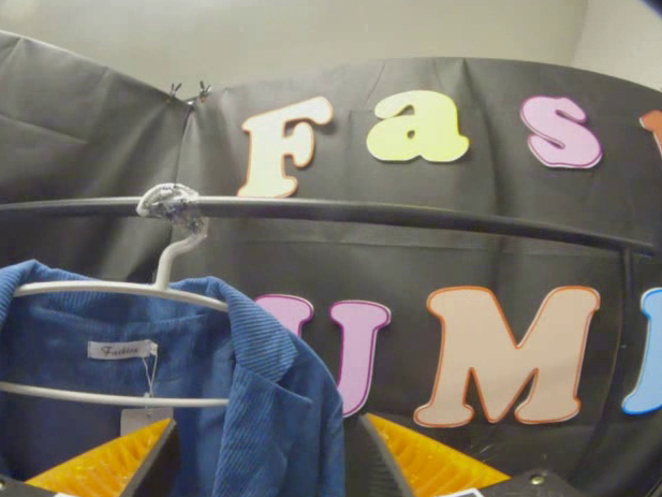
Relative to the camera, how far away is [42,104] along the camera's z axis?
1.869 ft

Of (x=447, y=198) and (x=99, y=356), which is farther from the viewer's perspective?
(x=447, y=198)

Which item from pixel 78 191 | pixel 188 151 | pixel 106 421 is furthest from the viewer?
pixel 188 151

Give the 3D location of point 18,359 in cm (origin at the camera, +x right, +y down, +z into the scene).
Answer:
(-19.3, 7.5, 13.7)

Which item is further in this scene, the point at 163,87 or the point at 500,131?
the point at 163,87

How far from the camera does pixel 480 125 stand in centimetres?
69.5

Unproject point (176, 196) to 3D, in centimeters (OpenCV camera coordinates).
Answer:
(-11.6, -4.7, 24.1)

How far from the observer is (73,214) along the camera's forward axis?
229mm

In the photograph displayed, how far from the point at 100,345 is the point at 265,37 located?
1262 mm

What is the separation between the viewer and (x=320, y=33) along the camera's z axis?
0.967 metres

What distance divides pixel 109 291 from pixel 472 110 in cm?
83.1

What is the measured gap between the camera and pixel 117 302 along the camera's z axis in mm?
202

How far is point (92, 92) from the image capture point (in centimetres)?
72.7

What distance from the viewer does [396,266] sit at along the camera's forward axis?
2.134 ft

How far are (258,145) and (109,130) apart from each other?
1.422ft

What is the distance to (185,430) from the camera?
205mm

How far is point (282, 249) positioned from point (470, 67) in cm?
76.8
